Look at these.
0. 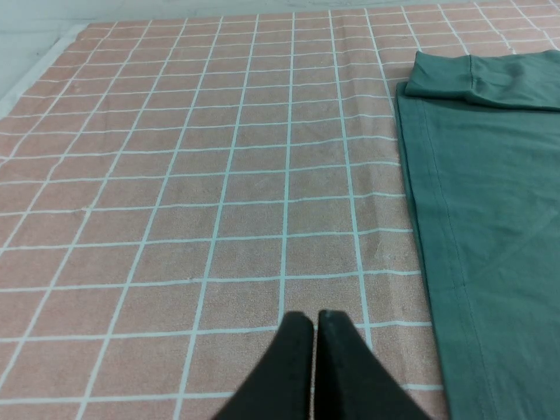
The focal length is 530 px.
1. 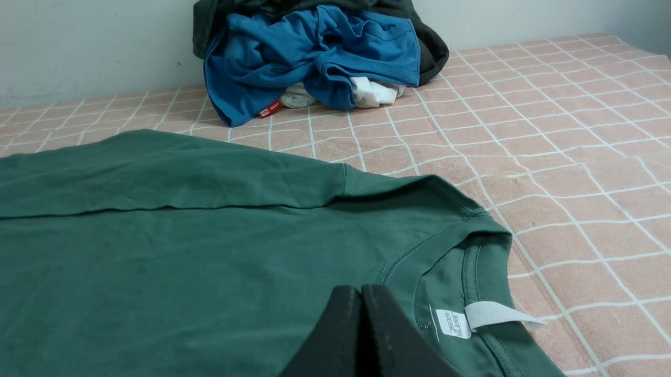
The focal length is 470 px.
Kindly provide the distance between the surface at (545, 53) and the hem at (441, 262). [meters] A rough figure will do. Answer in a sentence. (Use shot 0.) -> As the crow flies, the surface at (545, 53) to the hem at (441, 262) is 0.35 meters.
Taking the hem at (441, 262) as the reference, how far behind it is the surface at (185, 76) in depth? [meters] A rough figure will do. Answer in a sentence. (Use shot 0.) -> How much farther the surface at (185, 76) is than the hem at (441, 262) from the camera: 0.25 meters.
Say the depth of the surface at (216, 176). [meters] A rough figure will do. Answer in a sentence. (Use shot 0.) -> The surface at (216, 176) is at a depth of 0.41 meters.
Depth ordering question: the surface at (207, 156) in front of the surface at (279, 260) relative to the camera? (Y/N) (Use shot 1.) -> N
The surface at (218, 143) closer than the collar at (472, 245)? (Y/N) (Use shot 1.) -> N
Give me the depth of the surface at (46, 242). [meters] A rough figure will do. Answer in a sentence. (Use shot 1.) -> The camera's distance to the surface at (46, 242) comes out to 0.40 meters.
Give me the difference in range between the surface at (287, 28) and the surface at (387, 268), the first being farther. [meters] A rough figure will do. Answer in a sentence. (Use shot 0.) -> The depth offset of the surface at (287, 28) relative to the surface at (387, 268) is 0.35 meters.
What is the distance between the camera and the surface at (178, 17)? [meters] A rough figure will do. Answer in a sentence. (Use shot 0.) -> From the lens, the surface at (178, 17) is about 0.72 meters away.
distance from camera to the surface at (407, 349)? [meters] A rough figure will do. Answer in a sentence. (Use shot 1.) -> Seen from the camera, the surface at (407, 349) lies at a depth of 0.08 meters.
